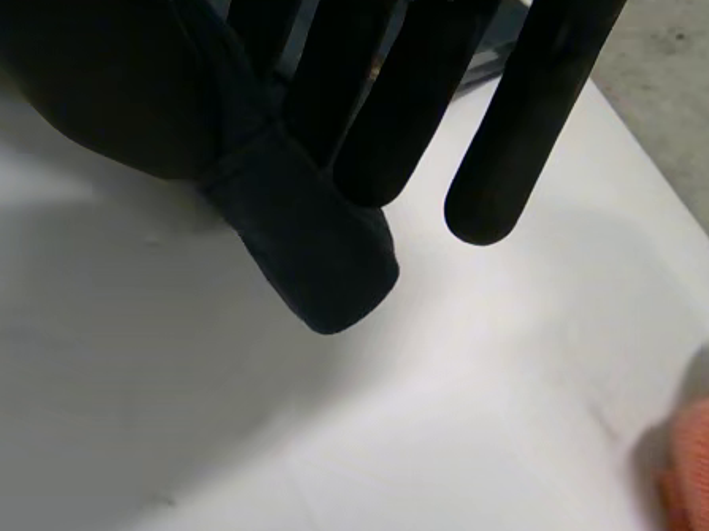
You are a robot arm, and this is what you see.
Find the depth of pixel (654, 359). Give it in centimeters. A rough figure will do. That's 33 cm.
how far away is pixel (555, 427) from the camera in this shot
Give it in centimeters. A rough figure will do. Roughly 24 cm.
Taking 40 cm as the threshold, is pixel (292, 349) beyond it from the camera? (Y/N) N
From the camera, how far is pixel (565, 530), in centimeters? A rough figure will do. 21 cm from the camera.
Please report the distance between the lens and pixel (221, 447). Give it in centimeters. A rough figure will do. Close to 14 cm.
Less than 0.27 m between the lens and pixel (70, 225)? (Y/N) Y
